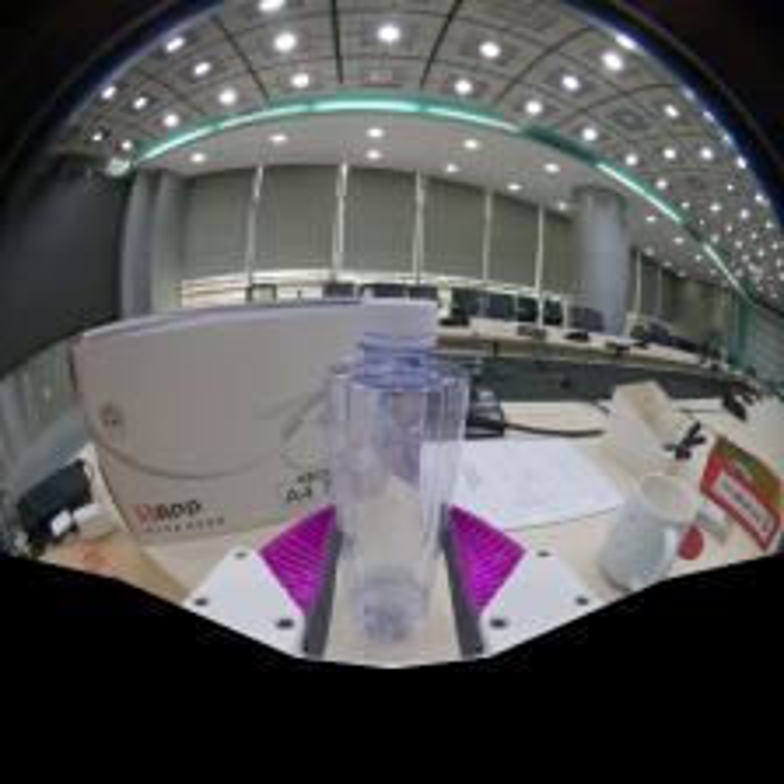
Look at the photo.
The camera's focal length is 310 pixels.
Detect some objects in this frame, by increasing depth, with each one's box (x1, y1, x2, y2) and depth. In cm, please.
1. white cardboard box: [74, 301, 360, 542], 21.3 cm
2. beige open box: [602, 382, 690, 476], 37.0 cm
3. white paper sheet: [452, 438, 623, 528], 37.7 cm
4. black office chair: [570, 304, 606, 332], 307.6 cm
5. black office chair: [245, 284, 276, 301], 411.7 cm
6. black office chair: [452, 287, 483, 318], 492.7 cm
7. black office chair: [486, 294, 514, 318], 509.4 cm
8. black office chair: [518, 298, 539, 322], 528.6 cm
9. black office chair: [542, 298, 564, 326], 534.8 cm

